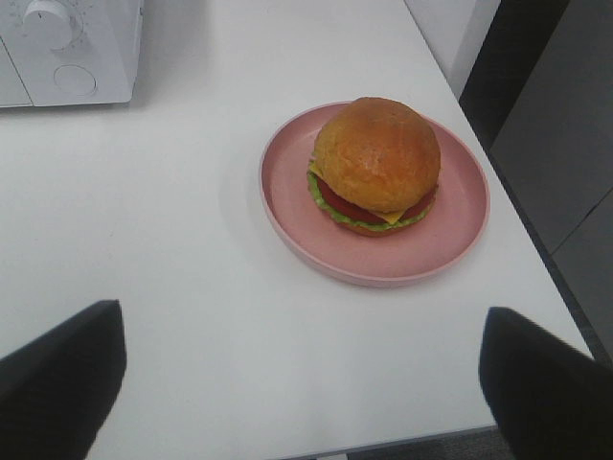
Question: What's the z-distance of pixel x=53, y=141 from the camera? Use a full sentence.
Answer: Seen from the camera, pixel x=53, y=141 lies at a depth of 47.8 centimetres.

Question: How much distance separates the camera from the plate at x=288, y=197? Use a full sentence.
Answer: From the lens, the plate at x=288, y=197 is about 42.9 centimetres away.

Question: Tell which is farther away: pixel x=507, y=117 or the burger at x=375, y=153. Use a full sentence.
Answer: Given pixel x=507, y=117 and the burger at x=375, y=153, the farther one from the lens is pixel x=507, y=117.

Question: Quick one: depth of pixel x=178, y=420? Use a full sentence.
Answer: Along the camera's viewing axis, pixel x=178, y=420 is 32.7 centimetres out.

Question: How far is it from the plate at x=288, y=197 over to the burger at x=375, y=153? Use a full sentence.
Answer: The 3D distance between the plate at x=288, y=197 and the burger at x=375, y=153 comes to 10.4 centimetres.

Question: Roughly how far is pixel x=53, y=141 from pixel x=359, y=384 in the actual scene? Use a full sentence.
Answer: A string stretched from pixel x=53, y=141 to pixel x=359, y=384 would measure 37.2 centimetres.

